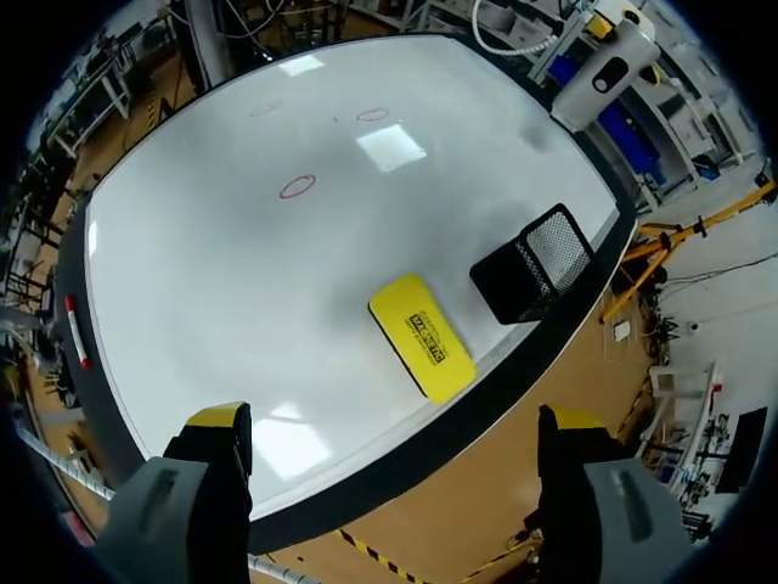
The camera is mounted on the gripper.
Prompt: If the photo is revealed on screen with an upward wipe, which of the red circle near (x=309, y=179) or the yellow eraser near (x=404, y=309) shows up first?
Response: the yellow eraser

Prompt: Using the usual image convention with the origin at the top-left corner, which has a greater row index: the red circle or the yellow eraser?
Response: the yellow eraser

